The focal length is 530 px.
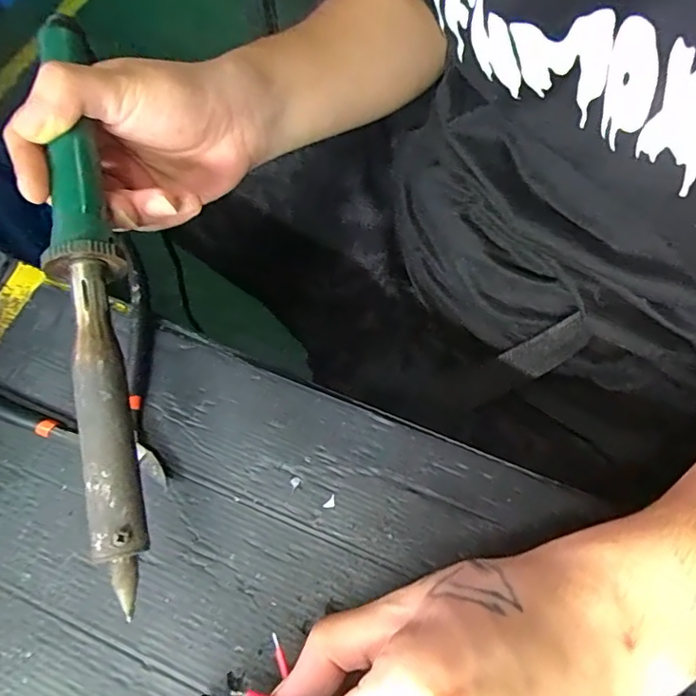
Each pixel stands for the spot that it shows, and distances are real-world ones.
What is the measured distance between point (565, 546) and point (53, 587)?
0.234 m

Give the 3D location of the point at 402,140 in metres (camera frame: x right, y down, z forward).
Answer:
(0.045, -0.173, 0.439)

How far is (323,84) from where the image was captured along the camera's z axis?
32.6 cm

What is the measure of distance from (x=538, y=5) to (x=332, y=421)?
209mm

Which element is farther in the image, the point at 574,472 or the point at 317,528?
the point at 574,472

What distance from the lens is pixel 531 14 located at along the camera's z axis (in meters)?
0.222

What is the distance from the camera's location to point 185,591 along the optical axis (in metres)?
0.253

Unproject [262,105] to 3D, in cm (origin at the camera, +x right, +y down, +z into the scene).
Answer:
(-4.7, -13.5, 29.2)

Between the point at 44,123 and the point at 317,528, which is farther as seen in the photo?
the point at 317,528

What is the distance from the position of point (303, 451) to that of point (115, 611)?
115 millimetres

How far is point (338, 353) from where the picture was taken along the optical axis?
1.465 ft

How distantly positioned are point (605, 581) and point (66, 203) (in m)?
0.260

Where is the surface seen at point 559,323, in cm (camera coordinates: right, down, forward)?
(13.4, -1.6, 33.6)

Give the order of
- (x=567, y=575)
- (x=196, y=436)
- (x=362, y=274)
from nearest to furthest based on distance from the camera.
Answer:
(x=567, y=575), (x=196, y=436), (x=362, y=274)

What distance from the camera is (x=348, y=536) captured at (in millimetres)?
260

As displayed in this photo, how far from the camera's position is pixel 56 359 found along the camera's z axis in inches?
11.53

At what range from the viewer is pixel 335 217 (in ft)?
1.566

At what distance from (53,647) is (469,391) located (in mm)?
290

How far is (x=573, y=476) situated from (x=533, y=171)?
0.209 metres

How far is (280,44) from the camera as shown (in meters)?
0.315

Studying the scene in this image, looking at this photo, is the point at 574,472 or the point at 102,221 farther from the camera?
the point at 574,472

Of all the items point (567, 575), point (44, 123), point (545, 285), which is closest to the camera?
point (567, 575)

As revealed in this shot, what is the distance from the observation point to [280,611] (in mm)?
248
